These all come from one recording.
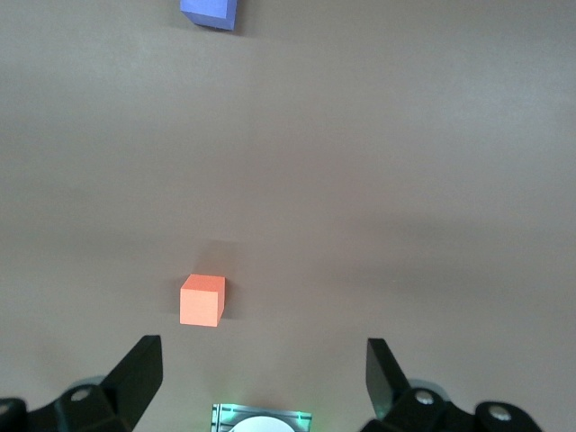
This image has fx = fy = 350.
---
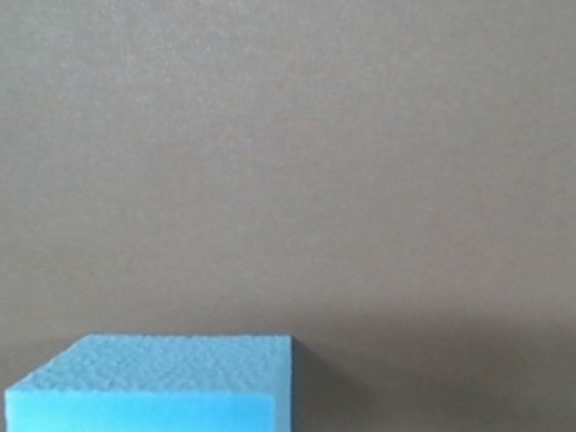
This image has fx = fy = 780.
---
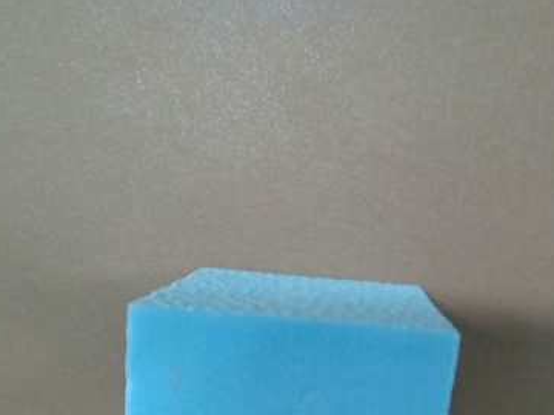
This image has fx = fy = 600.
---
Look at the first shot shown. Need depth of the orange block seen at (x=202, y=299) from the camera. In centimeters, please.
55.4 cm.
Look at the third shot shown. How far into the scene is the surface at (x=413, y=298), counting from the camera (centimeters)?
13.6 cm.
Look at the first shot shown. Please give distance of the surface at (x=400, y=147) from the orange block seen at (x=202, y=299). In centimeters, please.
39.6 cm.
